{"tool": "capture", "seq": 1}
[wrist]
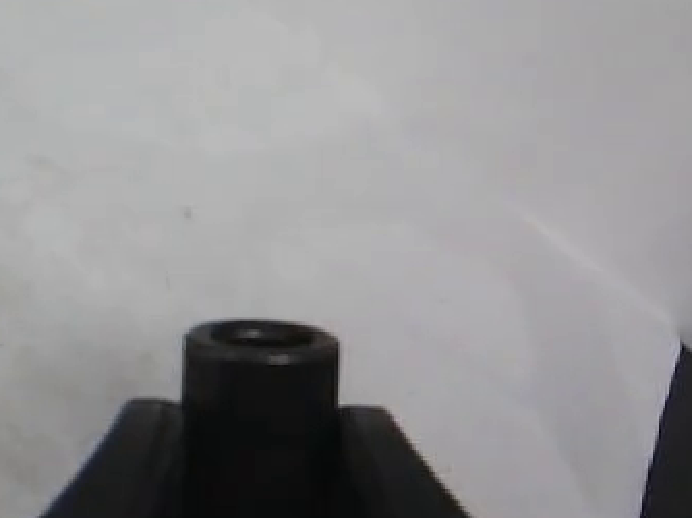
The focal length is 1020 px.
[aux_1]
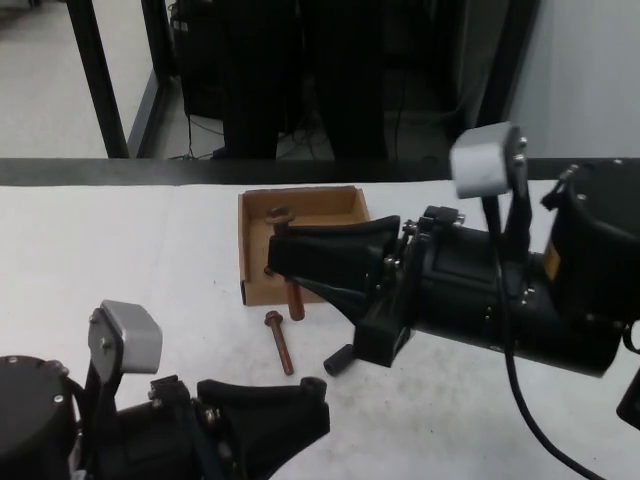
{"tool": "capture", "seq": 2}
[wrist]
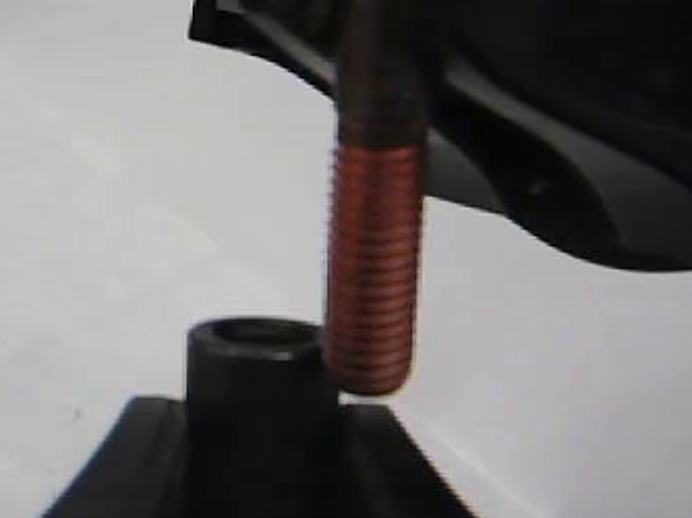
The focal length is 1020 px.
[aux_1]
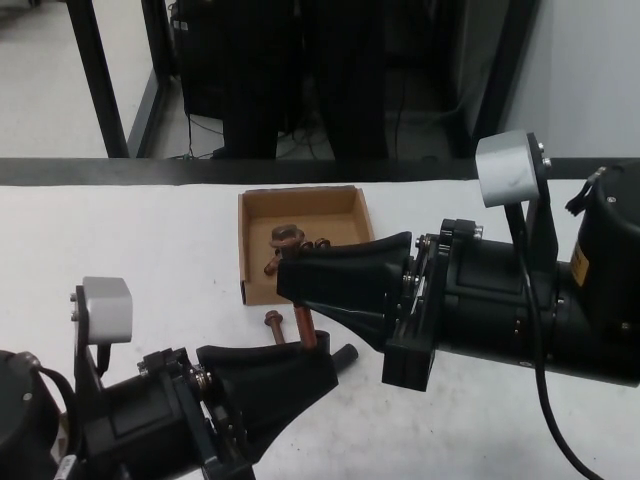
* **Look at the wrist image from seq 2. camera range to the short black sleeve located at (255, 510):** 11 cm
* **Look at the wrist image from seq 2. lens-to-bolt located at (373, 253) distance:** 10 cm
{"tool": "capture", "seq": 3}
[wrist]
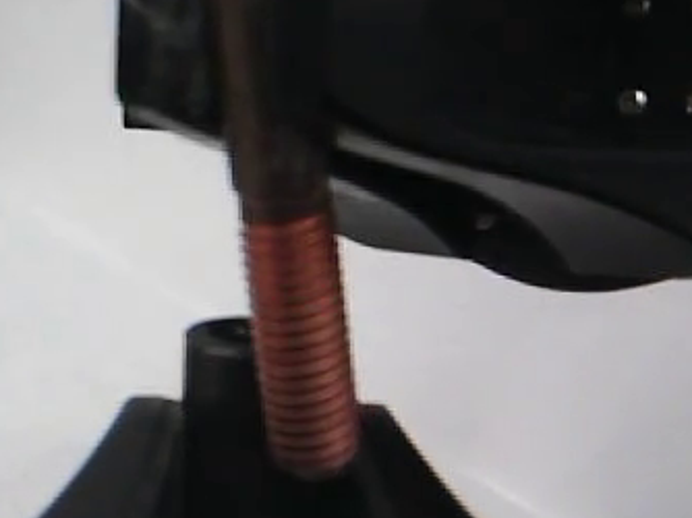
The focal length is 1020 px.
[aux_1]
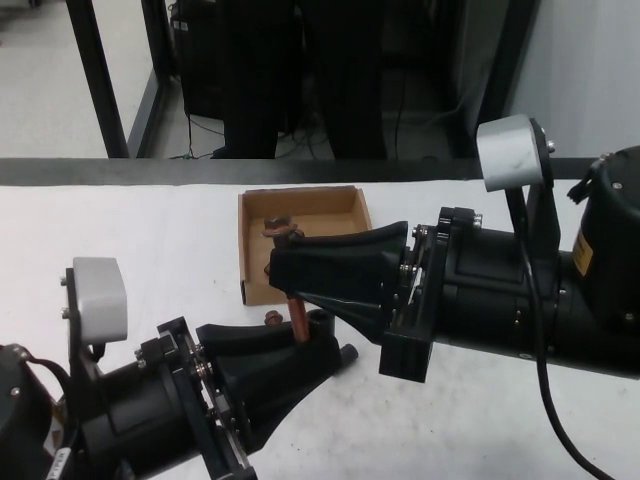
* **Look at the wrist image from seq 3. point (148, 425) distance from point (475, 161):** 4 cm
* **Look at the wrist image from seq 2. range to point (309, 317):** 77 cm
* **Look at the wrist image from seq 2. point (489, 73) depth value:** 10 cm
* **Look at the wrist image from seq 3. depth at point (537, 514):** 73 cm
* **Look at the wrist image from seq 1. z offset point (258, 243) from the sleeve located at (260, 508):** 40 cm
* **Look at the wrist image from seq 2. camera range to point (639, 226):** 14 cm
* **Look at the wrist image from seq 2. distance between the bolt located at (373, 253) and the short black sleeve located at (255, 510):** 3 cm
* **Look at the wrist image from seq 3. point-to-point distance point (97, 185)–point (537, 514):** 41 cm
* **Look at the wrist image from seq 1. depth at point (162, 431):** 11 cm
